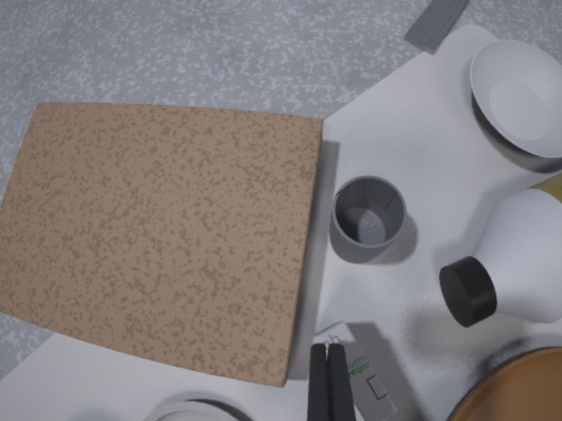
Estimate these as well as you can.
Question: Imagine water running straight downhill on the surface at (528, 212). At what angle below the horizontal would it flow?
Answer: About 52 degrees

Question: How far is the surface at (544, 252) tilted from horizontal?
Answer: About 36 degrees

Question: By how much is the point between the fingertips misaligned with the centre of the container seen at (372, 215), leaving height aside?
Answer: About 59 mm

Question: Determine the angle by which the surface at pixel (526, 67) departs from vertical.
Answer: About 49 degrees

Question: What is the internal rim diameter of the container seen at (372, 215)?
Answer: About 29 mm

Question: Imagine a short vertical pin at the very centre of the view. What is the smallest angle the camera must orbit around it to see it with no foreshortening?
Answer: About 72 degrees

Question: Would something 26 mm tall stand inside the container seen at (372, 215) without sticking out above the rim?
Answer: Yes

